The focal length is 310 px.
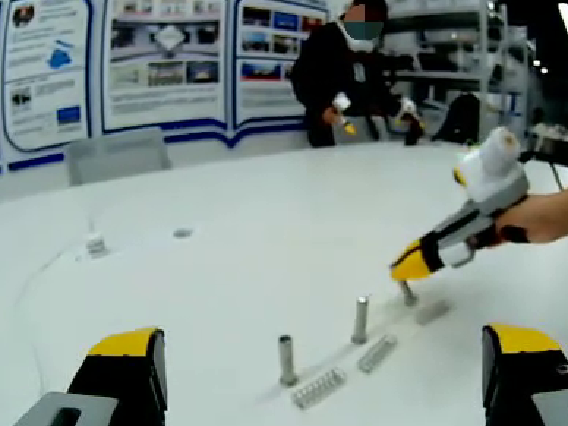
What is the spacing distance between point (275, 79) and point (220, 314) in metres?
2.42

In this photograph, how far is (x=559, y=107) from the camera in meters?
3.24

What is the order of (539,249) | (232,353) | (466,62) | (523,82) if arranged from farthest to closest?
(523,82) → (466,62) → (539,249) → (232,353)

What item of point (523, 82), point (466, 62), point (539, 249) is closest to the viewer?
point (539, 249)

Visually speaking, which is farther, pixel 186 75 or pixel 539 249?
pixel 186 75

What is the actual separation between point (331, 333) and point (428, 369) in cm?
11.3

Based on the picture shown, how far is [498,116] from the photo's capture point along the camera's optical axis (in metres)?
2.12

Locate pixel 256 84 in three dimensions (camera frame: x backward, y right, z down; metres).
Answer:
(-2.364, -0.238, -1.039)

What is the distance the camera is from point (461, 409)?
0.20m

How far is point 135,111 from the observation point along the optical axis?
192.1 cm

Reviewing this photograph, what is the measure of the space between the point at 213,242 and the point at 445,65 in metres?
2.39

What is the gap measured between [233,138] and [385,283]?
2.19 m

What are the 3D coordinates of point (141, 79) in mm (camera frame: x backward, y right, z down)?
(-1863, -1025, -896)

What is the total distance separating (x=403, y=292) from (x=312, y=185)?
54.1 centimetres

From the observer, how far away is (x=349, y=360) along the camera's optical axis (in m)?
0.28

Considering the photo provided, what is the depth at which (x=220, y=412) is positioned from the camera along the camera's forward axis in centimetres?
22.8

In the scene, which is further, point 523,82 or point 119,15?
point 523,82

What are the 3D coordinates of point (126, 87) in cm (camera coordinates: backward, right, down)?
(-182.4, -111.6, -83.3)

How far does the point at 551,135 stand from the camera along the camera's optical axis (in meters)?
3.34

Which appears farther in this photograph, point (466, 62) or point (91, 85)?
point (466, 62)

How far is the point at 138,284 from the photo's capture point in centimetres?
40.9

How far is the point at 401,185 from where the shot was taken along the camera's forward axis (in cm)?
84.7

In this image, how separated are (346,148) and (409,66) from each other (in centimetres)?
133.2
